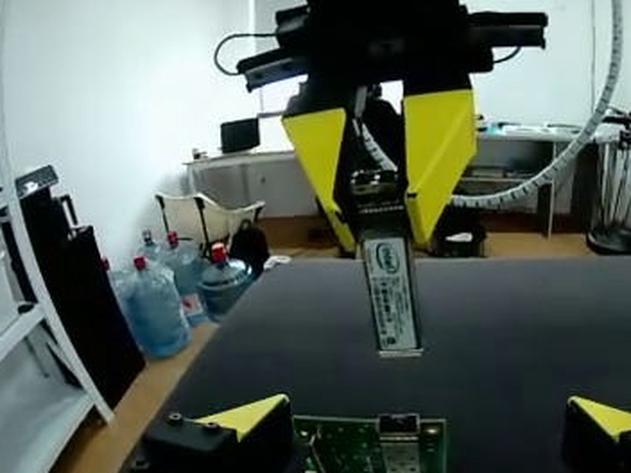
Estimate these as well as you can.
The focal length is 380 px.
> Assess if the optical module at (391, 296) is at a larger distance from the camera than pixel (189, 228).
no
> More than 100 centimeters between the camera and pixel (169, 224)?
yes
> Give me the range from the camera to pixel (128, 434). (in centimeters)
124.6
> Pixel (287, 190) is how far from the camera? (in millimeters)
3319
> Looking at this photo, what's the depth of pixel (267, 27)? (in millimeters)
2839
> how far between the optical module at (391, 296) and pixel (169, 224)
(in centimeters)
225.1
